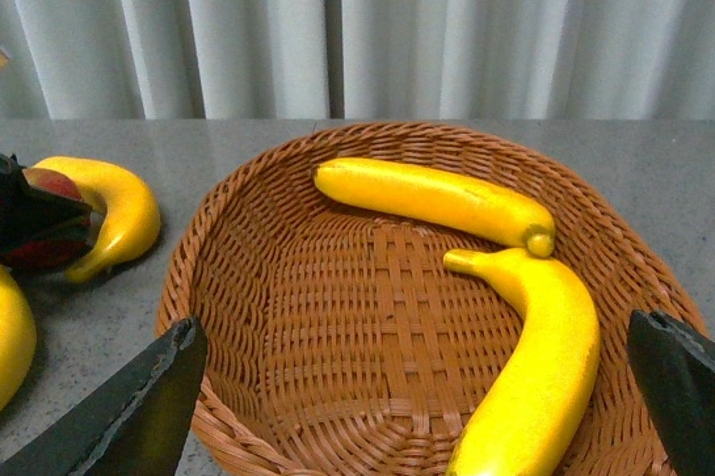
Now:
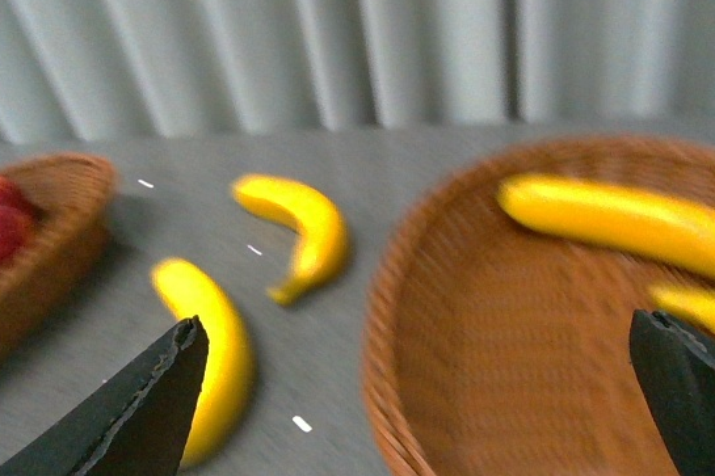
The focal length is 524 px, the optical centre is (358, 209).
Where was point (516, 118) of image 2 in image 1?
[336, 117]
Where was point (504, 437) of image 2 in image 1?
[304, 384]
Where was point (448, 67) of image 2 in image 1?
[271, 62]
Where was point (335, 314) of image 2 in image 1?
[138, 289]
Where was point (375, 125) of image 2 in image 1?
[199, 118]
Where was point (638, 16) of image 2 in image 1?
[439, 29]
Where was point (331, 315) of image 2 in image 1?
[134, 291]
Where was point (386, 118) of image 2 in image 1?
[208, 109]
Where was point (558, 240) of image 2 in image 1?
[364, 214]
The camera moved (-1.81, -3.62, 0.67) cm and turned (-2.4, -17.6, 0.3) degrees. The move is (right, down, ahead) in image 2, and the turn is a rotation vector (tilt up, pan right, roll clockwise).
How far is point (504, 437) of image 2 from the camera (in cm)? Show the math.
In image 1: (304, 384)
Lens distortion: small
Without the rotation = (304, 384) rotated by (2.4, 17.6, -0.3) degrees = (467, 362)
Parallax in y = 362 - 437 = -75 px
Pixels from centre = 362 - 209 = 153 px
Depth = (focal length · move down - pixels from centre · move ahead) / parallax = (524 · (-3.62) - 153 · 0.67) / (-75) = (-1896.88 - 102.51) / (-75) = -1999.39 / (-75) = 26.7 cm
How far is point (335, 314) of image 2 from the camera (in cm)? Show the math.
In image 1: (138, 289)
Lens distortion: small
Without the rotation = (138, 289) rotated by (2.4, 17.6, -0.3) degrees = (312, 262)
Parallax in y = 262 - 314 = -52 px
Pixels from centre = 262 - 209 = 53 px
Depth = (focal length · move down - pixels from centre · move ahead) / parallax = (524 · (-3.62) - 53 · 0.67) / (-52) = (-1896.88 - 35.51) / (-52) = -1932.39 / (-52) = 37.2 cm
